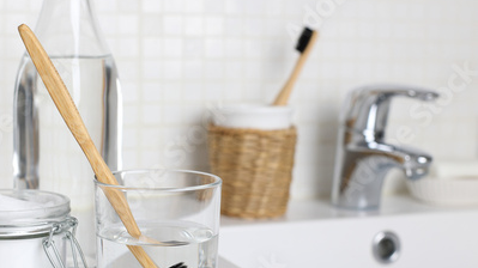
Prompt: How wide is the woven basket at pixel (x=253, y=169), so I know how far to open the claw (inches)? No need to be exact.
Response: 3 inches

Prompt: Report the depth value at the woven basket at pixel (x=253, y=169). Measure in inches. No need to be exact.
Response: 35 inches

